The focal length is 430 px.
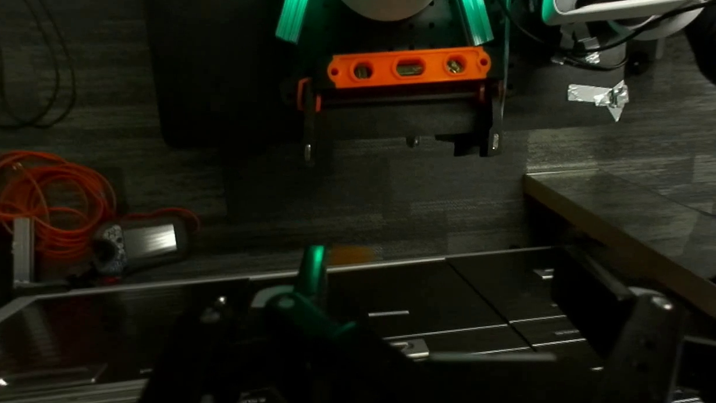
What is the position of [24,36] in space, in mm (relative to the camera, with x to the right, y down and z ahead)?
(-945, -468, 1218)

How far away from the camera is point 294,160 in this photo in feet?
4.487

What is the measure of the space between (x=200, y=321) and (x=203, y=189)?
1.331m

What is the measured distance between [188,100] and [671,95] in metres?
1.594

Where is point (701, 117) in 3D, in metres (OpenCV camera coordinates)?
(1.190, -0.291, 1.474)

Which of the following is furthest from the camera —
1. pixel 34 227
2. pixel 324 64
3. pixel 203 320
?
pixel 34 227

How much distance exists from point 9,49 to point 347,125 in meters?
1.231

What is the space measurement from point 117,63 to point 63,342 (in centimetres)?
80.0

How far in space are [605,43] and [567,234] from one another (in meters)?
1.074

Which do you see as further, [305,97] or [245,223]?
[245,223]

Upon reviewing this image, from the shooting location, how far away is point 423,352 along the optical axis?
765mm

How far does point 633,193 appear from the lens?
4.150ft

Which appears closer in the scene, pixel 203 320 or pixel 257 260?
pixel 203 320

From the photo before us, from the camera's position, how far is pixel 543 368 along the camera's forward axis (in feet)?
0.306

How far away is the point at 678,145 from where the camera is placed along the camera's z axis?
4.878 feet

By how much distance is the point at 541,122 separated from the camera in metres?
0.570

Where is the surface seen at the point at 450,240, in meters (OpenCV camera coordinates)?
(0.320, 0.135, 1.473)

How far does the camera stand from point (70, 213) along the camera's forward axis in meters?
1.294

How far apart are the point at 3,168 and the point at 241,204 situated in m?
0.675

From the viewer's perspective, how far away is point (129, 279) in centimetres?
135.3

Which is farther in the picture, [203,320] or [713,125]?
[713,125]

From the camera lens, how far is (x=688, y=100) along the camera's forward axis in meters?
1.457

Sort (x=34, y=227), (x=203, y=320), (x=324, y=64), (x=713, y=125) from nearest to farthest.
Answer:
(x=203, y=320), (x=324, y=64), (x=34, y=227), (x=713, y=125)
